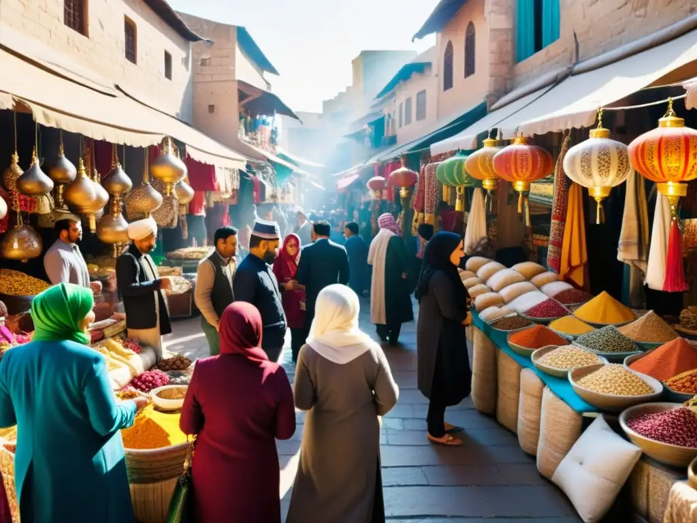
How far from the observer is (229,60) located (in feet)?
54.9

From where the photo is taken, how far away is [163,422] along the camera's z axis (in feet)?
12.2

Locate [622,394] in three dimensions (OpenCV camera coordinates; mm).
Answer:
(1722, 837, 3789)

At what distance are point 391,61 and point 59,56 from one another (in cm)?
3257

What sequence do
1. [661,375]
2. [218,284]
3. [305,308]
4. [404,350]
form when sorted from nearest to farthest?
[661,375] → [218,284] → [305,308] → [404,350]

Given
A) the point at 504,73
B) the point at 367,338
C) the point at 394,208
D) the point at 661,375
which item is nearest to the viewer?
the point at 367,338

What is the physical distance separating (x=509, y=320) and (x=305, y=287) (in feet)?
7.37

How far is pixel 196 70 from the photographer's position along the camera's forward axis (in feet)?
55.2

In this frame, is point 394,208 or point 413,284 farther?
point 394,208

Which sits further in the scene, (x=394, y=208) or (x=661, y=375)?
(x=394, y=208)

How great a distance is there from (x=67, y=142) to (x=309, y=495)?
6709mm

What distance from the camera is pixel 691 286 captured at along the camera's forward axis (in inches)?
231

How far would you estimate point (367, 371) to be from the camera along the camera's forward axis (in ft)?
10.2

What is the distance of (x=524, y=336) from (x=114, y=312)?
4.55 meters

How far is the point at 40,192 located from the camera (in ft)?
15.9

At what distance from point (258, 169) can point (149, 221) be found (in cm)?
1151

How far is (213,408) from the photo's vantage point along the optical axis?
274 centimetres

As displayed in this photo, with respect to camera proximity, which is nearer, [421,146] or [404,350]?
[404,350]

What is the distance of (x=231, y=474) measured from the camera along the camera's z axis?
2.76m

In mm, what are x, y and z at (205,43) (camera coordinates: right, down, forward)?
(-3971, -6027, 16703)

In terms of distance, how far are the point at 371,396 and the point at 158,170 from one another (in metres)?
4.24

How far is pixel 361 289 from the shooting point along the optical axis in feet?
38.3

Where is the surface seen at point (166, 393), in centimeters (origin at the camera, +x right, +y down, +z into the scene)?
(-124, 90, 412)
